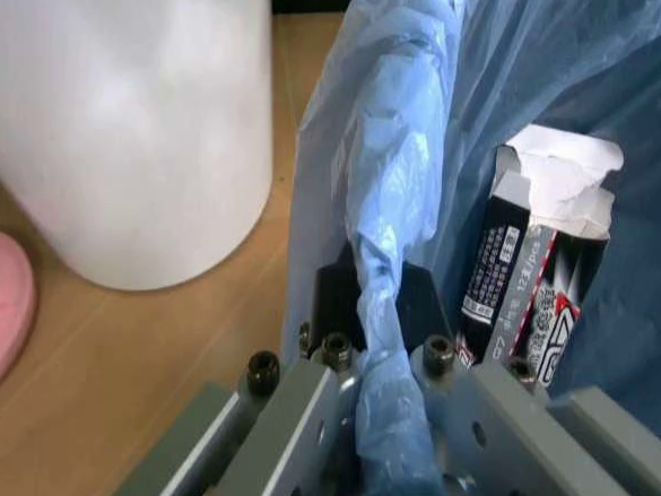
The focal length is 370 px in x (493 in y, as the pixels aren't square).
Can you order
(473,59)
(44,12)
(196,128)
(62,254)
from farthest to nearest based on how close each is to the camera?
1. (62,254)
2. (196,128)
3. (44,12)
4. (473,59)

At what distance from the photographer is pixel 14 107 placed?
1.037ft

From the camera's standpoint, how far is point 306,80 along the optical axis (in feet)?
2.387

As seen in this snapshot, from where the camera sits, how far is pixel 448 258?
0.714 ft

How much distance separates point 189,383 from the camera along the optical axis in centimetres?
44.8

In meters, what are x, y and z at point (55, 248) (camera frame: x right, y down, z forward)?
(-0.359, 0.000, 0.474)

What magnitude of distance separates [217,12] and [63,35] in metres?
0.116

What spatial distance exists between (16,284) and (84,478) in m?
0.213

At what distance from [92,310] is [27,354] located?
0.249ft

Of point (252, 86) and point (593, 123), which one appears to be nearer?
point (593, 123)

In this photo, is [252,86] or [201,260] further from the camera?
[201,260]

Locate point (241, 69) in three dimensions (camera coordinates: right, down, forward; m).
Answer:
(-0.092, -0.137, 0.373)

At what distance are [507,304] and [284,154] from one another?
49.4 cm

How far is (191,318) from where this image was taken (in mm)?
486

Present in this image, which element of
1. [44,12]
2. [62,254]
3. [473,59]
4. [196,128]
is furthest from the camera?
[62,254]

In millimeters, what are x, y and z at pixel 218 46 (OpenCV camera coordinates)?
(-103, -139, 337)

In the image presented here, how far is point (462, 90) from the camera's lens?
0.173m

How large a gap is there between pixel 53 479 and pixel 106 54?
34.1 cm

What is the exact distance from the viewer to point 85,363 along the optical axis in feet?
1.465

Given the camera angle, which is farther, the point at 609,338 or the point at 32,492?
the point at 32,492

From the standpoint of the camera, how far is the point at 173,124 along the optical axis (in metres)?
0.351

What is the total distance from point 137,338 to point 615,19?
1.675 feet

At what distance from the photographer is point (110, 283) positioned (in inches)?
19.02
